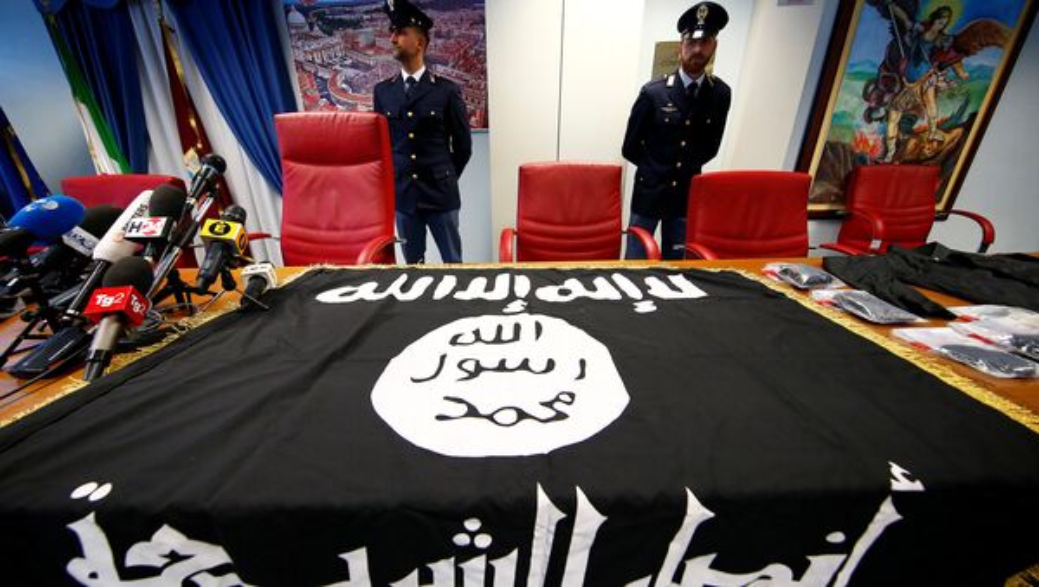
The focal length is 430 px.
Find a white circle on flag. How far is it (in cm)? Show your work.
Pixel: (501, 387)
Opposite edges: (373, 393), (622, 381)
Apparent span = √((622 - 373)² + (393 - 381)²) = 249 px
Physical span ≈ 38.1 cm
Distance = focal length · physical span / apparent span = 430 · 38.1 / 249 = 65.8 cm
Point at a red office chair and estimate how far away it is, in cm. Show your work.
Pixel: (894, 210)
Opposite edges: (849, 212), (984, 217)
Apparent span = √((984 - 849)² + (217 - 212)²) = 135 px
Physical span ≈ 61.9 cm
Distance = focal length · physical span / apparent span = 430 · 61.9 / 135 = 197.2 cm
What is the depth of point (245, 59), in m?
1.949
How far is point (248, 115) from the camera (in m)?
2.043
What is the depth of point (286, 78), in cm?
205.3
